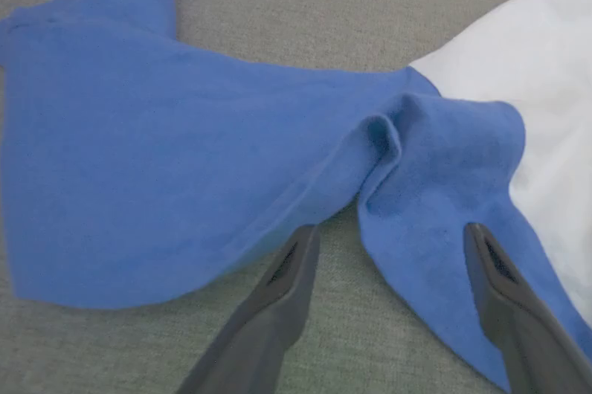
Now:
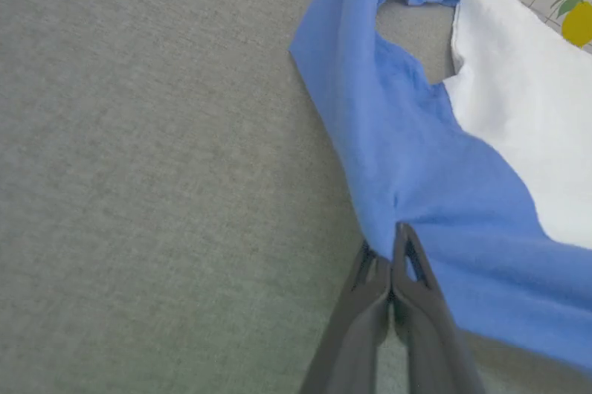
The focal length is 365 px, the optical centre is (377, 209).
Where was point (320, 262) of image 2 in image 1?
hidden
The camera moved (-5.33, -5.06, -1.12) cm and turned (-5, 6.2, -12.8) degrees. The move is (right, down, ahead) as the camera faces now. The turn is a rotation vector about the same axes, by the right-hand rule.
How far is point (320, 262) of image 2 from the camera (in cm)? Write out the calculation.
Match in image 1: hidden, so can't triangulate
Depth by eye ≈ 14.8 cm
